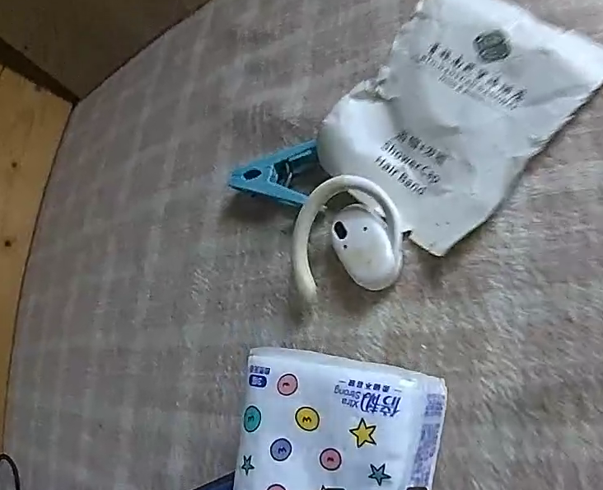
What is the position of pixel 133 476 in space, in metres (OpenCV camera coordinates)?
(-0.089, 0.112, 0.229)

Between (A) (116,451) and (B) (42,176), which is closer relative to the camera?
(A) (116,451)

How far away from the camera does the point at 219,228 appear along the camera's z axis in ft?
0.79

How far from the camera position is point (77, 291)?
1.099 ft

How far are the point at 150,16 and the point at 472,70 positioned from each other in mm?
313

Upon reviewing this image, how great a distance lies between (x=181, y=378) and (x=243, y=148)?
115mm

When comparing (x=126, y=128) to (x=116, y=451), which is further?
(x=126, y=128)

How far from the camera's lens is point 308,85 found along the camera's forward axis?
0.24 meters

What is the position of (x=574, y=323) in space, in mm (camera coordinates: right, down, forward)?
(74, 19, 122)

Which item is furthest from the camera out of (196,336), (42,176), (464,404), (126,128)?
(42,176)

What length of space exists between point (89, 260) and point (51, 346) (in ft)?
0.24

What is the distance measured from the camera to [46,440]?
0.31 meters

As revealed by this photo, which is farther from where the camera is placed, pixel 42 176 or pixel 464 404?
pixel 42 176

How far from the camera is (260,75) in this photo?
266 mm

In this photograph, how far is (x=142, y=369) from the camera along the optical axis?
250 mm

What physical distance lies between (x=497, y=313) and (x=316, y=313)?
0.07 m

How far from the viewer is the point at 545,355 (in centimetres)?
12.4

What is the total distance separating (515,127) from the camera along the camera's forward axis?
0.502 ft

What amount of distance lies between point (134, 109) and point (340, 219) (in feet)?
0.86

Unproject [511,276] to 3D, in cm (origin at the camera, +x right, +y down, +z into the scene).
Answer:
(6.1, 0.8, 14.0)

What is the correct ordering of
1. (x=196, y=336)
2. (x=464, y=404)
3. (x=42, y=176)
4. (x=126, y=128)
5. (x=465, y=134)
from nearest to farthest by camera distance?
(x=464, y=404) < (x=465, y=134) < (x=196, y=336) < (x=126, y=128) < (x=42, y=176)

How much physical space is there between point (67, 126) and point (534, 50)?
1.513ft

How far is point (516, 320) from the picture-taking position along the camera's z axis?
0.438ft
